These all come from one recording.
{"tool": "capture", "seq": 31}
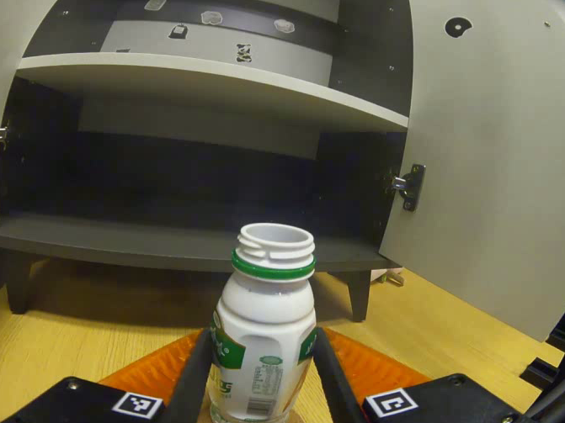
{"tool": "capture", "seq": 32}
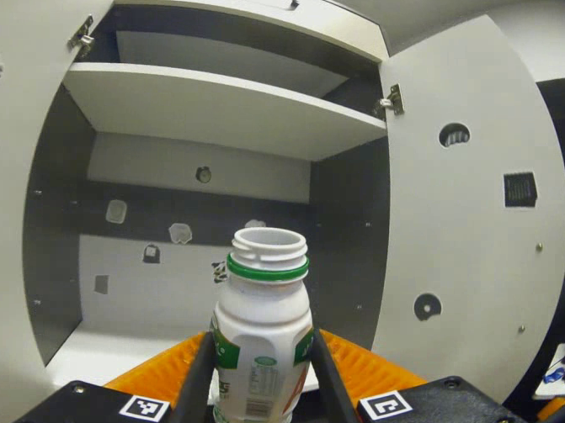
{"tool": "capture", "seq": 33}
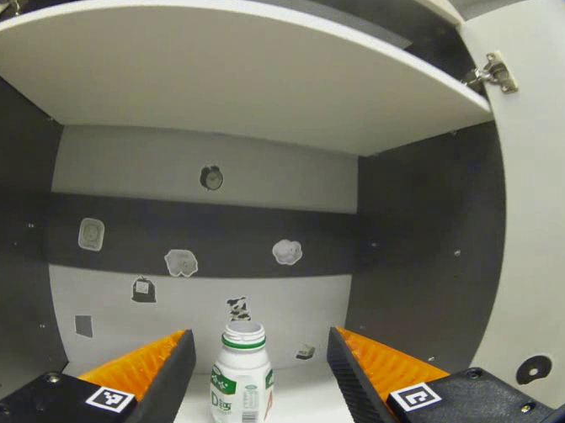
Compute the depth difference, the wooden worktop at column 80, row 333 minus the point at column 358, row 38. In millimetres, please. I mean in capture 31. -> -212 millimetres
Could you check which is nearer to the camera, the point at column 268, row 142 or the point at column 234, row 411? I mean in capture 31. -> the point at column 234, row 411
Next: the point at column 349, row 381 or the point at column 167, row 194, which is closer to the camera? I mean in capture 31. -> the point at column 349, row 381
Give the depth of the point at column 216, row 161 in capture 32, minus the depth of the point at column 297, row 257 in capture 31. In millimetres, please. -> 436 millimetres
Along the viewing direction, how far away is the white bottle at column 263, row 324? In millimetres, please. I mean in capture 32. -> 105 millimetres
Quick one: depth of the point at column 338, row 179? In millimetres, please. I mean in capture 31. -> 479 millimetres
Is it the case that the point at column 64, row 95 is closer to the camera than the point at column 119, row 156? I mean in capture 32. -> yes
